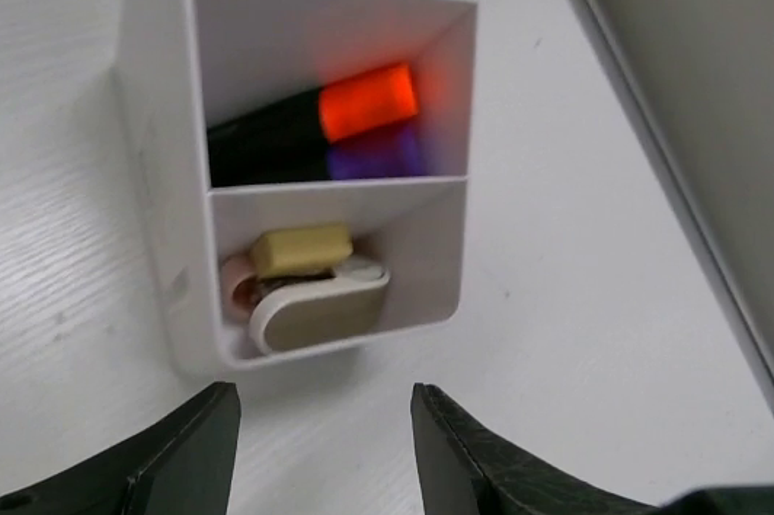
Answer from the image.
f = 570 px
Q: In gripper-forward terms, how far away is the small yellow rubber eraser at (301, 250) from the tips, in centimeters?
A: 7.2 cm
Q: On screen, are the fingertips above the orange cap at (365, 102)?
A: nope
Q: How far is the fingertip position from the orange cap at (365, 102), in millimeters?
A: 108 mm
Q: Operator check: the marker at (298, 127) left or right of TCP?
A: left
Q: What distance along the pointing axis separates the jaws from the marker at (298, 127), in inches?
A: 4.1 in
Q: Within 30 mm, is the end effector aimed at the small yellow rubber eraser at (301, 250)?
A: yep
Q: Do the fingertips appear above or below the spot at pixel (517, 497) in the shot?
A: above
